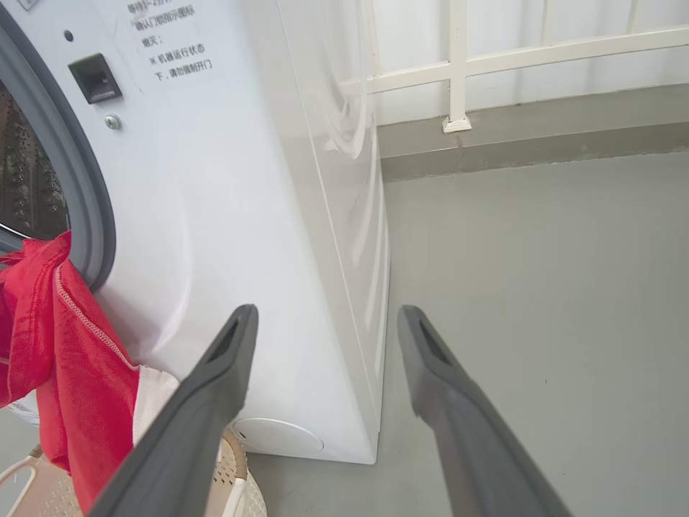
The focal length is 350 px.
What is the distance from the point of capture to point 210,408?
69 mm

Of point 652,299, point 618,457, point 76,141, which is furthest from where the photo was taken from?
point 652,299

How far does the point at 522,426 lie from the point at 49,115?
0.561 m

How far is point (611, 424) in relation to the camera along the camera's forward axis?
0.430 meters

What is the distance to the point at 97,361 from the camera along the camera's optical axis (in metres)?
0.286

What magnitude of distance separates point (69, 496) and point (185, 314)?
0.369 m

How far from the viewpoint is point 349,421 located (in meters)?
0.346

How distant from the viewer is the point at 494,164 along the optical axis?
38.98 inches

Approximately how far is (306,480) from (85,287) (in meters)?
0.356

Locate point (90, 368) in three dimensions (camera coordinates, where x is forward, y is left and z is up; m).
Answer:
(0.286, 0.227, -0.098)

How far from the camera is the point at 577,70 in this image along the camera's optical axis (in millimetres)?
1074

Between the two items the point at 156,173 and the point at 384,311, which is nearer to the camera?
the point at 156,173

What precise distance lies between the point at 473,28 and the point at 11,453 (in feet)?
4.650

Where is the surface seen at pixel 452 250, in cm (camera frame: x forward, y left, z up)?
(75.4, -22.4, 1.5)

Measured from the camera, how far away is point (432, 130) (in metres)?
1.115

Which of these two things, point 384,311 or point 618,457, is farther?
point 384,311

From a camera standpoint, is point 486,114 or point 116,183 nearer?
point 116,183

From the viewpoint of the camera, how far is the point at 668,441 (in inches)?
15.85

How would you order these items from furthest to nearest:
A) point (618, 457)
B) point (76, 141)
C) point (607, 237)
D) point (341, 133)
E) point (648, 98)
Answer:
point (648, 98), point (607, 237), point (618, 457), point (341, 133), point (76, 141)

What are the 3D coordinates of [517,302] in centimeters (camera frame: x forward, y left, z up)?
(61.3, -29.3, -7.7)

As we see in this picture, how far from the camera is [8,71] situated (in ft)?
0.591

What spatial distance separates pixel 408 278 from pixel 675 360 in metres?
0.408

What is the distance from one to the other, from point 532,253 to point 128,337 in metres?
0.691
